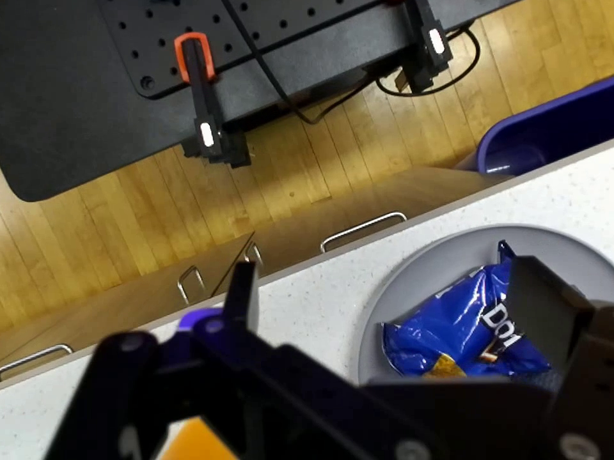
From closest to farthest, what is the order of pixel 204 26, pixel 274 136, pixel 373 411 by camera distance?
pixel 373 411, pixel 204 26, pixel 274 136

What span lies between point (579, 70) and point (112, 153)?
4.195ft

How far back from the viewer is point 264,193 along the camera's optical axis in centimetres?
129.1

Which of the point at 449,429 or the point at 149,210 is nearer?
the point at 449,429

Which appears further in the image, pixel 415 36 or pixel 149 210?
pixel 149 210

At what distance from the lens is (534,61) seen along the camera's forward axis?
124.9cm

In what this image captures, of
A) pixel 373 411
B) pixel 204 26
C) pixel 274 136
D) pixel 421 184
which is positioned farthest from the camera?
pixel 274 136

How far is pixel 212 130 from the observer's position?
1.220 ft

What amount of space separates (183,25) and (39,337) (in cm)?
71.9

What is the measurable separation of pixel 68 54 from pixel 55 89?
33 millimetres

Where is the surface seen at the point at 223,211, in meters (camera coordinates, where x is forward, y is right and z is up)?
(1.297, -0.233, 0.053)

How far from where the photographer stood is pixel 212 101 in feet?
1.296

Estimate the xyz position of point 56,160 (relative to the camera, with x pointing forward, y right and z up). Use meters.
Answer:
(0.418, -0.228, 0.064)

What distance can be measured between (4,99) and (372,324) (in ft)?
1.269

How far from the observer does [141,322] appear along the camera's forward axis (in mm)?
641

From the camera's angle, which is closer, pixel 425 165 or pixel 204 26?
pixel 204 26

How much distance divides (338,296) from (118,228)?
1.037 meters

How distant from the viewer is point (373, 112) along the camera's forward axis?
1.260 metres

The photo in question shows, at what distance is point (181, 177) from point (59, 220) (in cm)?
36.8

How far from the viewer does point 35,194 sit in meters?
0.424

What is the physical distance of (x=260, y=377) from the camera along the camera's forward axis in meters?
0.091

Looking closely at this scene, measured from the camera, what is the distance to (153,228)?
1303 millimetres

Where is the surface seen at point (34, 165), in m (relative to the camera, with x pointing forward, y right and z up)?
(0.419, -0.248, 0.059)
